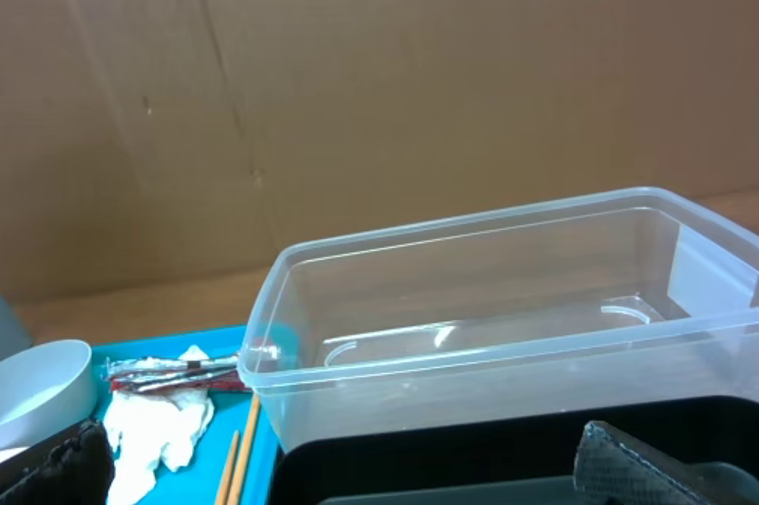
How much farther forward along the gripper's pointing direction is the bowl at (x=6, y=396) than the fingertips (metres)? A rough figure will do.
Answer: approx. 0.27 m
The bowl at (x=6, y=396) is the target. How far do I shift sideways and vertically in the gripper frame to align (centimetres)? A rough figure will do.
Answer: 30 cm to the left, 21 cm down
